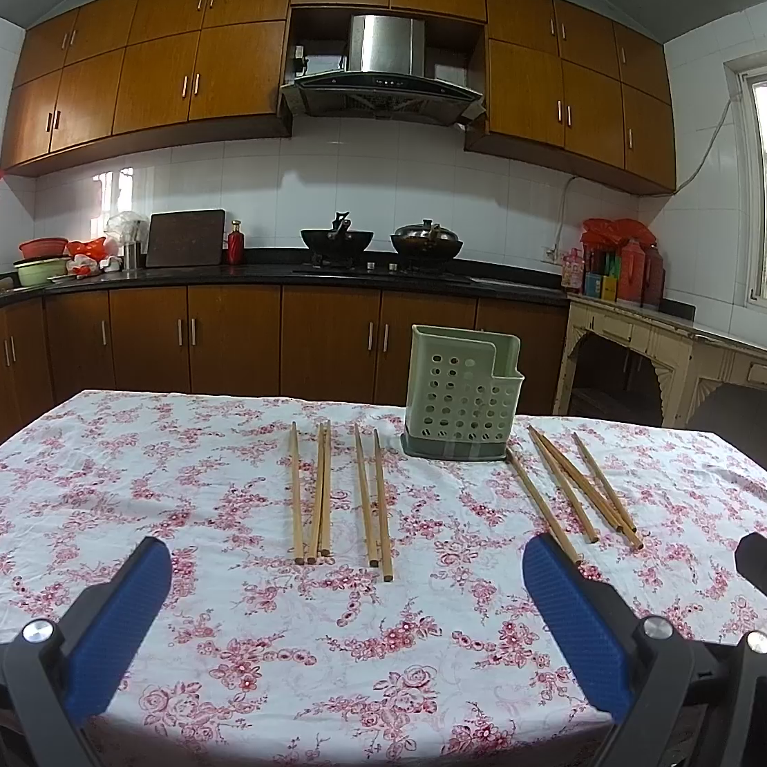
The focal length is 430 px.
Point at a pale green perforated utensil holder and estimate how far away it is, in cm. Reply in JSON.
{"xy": [464, 401], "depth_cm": 46.6}
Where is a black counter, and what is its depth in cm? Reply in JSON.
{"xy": [213, 277], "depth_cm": 153.1}
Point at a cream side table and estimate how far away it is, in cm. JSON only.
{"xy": [690, 360], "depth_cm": 82.0}
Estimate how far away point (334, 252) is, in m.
1.696
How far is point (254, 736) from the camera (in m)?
0.176
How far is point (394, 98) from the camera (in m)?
1.460
